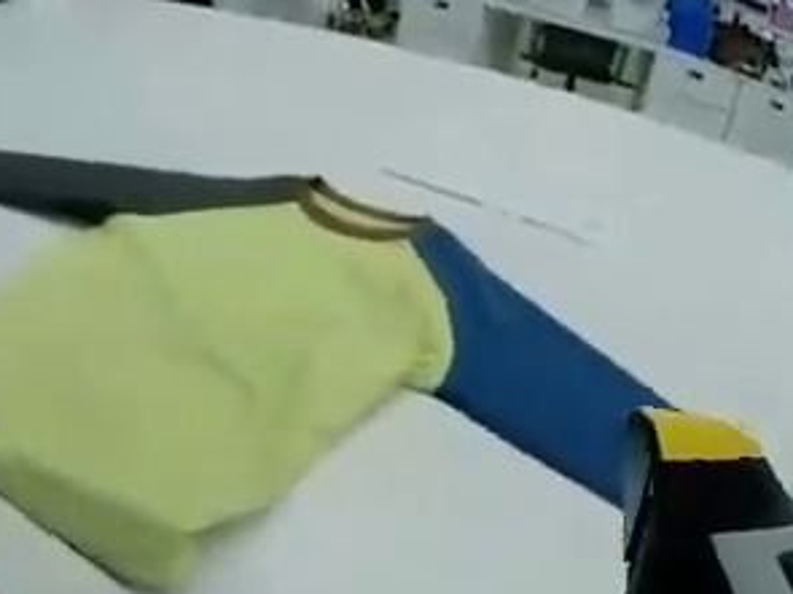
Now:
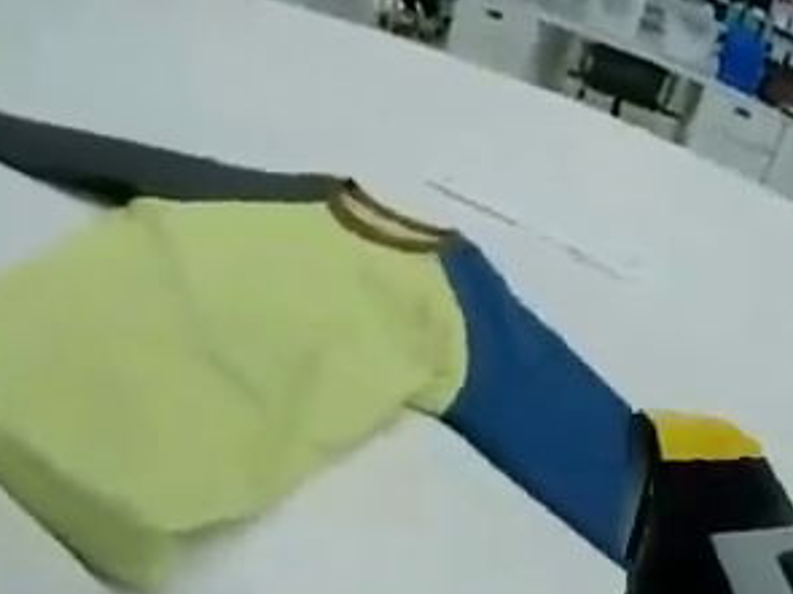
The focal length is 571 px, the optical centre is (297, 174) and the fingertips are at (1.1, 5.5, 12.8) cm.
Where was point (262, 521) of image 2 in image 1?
[274, 512]
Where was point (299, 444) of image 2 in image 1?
[300, 433]
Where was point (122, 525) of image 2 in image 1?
[137, 529]
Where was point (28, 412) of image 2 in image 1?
[28, 430]
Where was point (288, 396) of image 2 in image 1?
[285, 390]
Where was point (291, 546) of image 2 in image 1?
[303, 533]
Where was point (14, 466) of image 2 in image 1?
[22, 482]
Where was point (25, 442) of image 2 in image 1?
[31, 459]
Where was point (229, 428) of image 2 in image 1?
[229, 426]
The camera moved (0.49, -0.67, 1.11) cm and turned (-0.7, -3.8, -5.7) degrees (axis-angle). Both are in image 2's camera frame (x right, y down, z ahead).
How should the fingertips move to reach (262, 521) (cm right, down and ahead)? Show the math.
In image 1: (274, 512)
Lens distortion: too large to triangulate
Depth ≈ 25.7 cm
Right of the camera ≈ -1.8 cm
Down from the camera ≈ 18.1 cm
Offset = (right, down, depth) - fingertips = (-1.8, 18.1, 25.7) - (1.1, 5.5, 12.8) = (-2.9, 12.6, 12.9) cm
Would the fingertips close on that exact spot? no
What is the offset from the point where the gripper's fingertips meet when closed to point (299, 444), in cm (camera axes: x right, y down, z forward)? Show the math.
In image 1: (300, 433)
Lens distortion: too large to triangulate
Depth ≈ 29.9 cm
Right of the camera ≈ 0.1 cm
Down from the camera ≈ 15.4 cm
Offset = (right, down, depth) - fingertips = (0.1, 15.4, 29.9) - (1.1, 5.5, 12.8) = (-1.0, 9.9, 17.1) cm
Would the fingertips close on that exact spot? no
